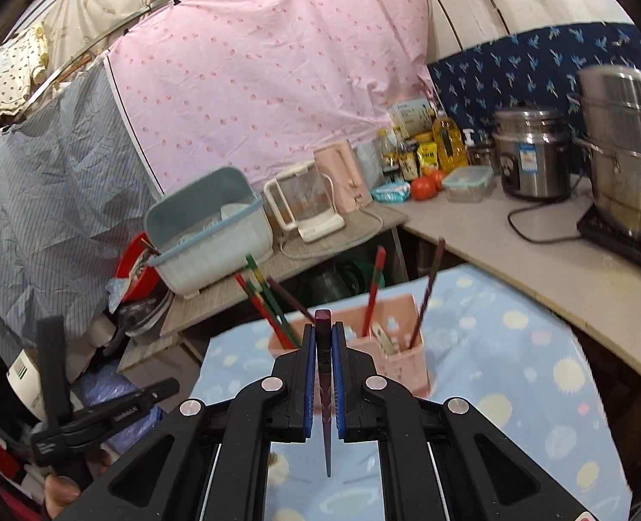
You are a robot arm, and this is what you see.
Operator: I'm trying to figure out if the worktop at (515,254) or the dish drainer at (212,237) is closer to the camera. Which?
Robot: the worktop
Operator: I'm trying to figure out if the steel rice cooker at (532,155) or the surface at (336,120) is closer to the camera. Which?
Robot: the steel rice cooker at (532,155)
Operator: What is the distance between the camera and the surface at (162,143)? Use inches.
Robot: 31 inches
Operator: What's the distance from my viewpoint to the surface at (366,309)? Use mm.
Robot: 329 millimetres
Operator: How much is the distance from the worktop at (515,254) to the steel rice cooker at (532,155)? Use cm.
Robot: 30 centimetres
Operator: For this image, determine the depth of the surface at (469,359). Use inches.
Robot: 13 inches
